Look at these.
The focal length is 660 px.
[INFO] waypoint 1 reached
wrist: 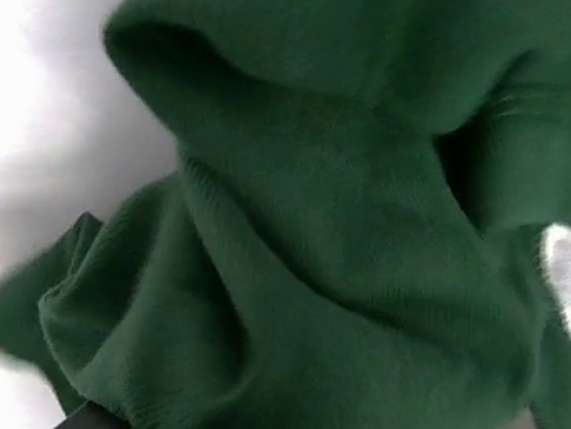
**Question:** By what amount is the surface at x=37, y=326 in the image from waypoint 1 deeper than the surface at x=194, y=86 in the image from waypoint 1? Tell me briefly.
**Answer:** 30 millimetres.

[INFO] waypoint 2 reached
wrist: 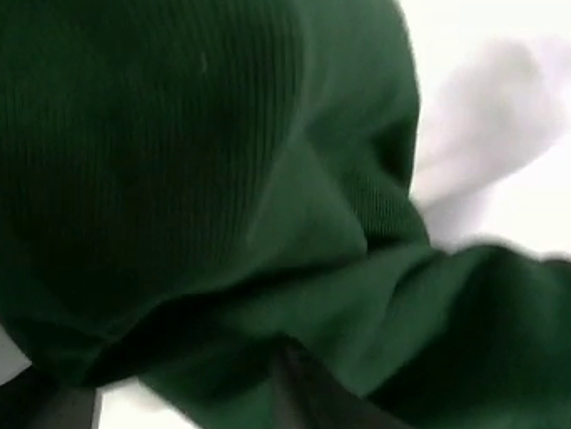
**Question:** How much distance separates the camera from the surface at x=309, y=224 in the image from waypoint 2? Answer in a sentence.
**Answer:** I'd say 125 millimetres.

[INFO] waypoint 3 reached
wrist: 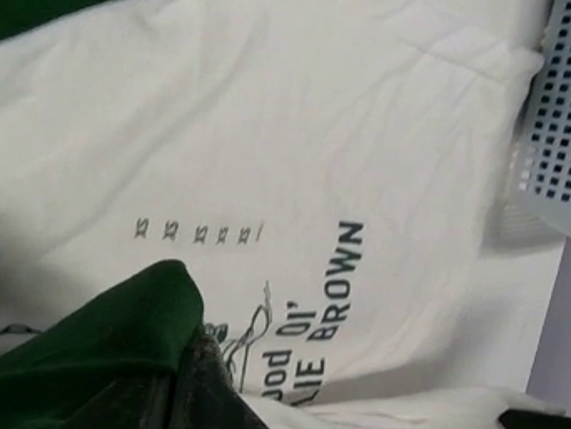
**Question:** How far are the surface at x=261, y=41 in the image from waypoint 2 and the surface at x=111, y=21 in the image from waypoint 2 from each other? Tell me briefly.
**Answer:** About 18 millimetres, straight-line.

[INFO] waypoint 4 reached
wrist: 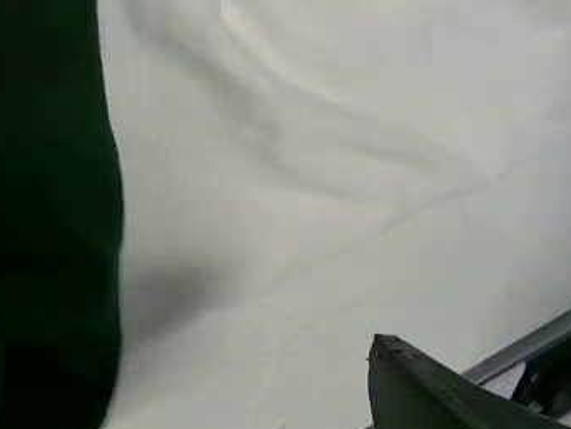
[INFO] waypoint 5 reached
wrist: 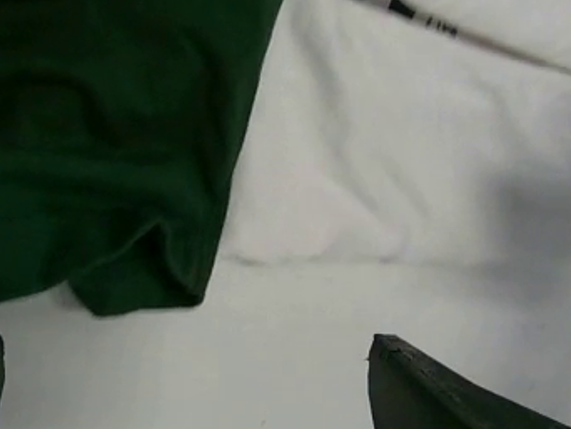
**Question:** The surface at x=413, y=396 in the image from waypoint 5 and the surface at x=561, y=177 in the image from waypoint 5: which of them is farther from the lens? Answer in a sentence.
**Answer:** The surface at x=561, y=177 in the image from waypoint 5 is further.

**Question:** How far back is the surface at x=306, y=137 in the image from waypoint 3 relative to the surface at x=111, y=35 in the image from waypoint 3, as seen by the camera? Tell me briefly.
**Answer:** About 111 millimetres.

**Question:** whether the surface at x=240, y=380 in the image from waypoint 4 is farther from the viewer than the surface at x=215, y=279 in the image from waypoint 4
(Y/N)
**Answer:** Y.

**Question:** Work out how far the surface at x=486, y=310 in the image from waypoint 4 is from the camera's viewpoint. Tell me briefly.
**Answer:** Roughly 363 millimetres.

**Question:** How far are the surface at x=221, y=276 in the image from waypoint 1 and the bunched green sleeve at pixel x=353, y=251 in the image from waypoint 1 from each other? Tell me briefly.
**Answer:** approx 23 millimetres

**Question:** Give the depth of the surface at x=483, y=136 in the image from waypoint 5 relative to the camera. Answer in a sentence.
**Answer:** I'd say 362 millimetres.

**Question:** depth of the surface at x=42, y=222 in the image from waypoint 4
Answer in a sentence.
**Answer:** That's 142 millimetres.

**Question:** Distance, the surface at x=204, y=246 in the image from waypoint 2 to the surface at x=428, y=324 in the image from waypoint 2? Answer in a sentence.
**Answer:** My estimate is 103 millimetres.

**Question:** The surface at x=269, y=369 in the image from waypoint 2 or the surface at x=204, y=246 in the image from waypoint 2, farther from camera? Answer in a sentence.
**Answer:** My answer is the surface at x=269, y=369 in the image from waypoint 2.

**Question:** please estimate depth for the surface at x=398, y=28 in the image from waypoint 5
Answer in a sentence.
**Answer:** It's 307 millimetres away.

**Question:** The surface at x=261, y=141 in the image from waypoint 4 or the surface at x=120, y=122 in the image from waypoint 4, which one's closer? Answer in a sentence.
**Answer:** The closer one is the surface at x=120, y=122 in the image from waypoint 4.

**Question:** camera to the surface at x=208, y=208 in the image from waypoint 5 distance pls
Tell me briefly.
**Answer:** About 252 millimetres.

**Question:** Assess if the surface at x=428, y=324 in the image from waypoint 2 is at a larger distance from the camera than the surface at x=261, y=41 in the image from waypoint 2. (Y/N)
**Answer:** Y.

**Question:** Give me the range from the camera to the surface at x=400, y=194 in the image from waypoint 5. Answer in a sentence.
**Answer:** I'd say 339 millimetres.

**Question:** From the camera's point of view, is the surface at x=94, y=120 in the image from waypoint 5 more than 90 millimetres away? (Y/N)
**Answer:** Y.

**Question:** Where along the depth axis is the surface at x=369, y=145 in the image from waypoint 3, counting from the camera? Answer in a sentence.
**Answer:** It's about 452 millimetres away.

